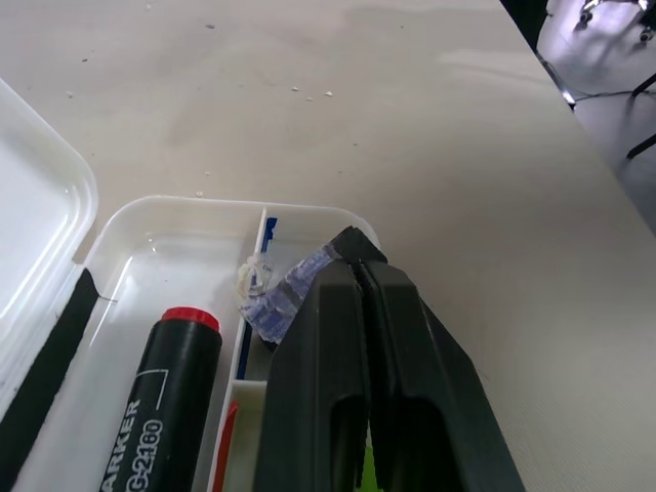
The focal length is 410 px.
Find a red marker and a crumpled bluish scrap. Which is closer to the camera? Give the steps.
Red marker: at (169, 400), depth ≈ 10.0 cm
Crumpled bluish scrap: at (282, 297), depth ≈ 12.2 cm
Comparison: 10.0 < 12.2
Answer: red marker
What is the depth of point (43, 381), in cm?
11.0
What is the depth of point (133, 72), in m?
0.22
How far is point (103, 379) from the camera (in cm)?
11.4
